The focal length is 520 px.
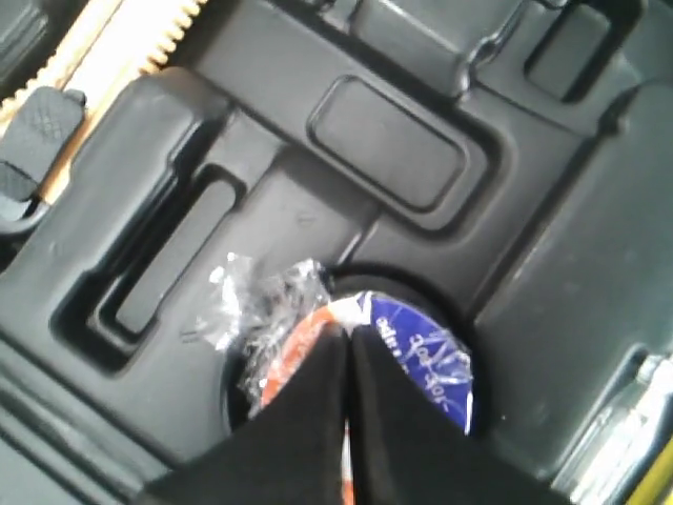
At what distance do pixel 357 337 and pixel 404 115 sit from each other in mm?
61

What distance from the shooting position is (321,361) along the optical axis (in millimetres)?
96

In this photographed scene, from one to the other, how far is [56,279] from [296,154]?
0.210 feet

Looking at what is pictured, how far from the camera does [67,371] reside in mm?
123

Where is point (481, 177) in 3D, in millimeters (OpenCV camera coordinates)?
(38, -14, 135)

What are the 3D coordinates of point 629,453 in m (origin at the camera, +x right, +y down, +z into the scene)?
(0.069, 0.052, 0.123)

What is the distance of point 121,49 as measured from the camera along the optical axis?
0.137 m

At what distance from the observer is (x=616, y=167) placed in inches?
5.07

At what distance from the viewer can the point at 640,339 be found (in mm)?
125

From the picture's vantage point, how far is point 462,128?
0.444 ft

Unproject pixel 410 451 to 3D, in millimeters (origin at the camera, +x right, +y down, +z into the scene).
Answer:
(10, 28, 67)

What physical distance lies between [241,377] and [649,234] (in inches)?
4.13

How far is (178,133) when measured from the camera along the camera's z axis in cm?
12.4

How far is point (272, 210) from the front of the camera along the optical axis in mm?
126

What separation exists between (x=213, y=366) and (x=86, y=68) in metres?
0.084

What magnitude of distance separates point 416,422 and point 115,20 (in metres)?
0.125

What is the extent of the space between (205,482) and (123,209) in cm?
8.3

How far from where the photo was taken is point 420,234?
0.132 m
